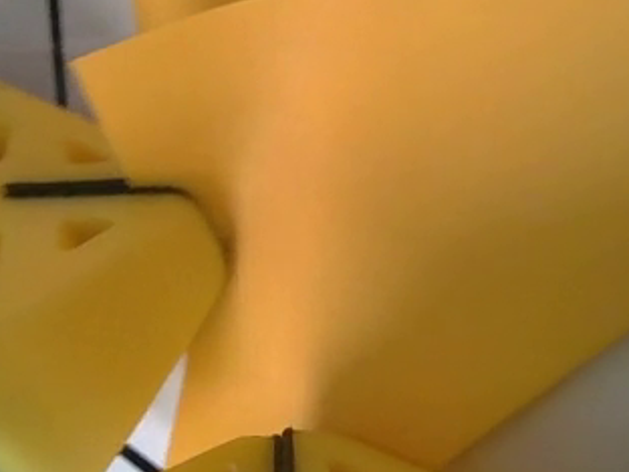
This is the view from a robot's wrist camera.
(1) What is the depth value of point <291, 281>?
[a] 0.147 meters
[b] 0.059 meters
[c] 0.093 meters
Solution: c
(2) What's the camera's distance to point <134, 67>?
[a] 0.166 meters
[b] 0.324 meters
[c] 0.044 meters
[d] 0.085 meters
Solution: d
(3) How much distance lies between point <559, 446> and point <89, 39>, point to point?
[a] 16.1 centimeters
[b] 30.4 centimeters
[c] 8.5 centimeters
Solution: c
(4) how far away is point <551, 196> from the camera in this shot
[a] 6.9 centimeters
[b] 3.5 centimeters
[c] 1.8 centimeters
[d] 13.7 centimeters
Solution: a
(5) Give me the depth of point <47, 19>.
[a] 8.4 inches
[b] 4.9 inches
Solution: b
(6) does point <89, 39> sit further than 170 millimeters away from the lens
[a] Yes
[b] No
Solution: b
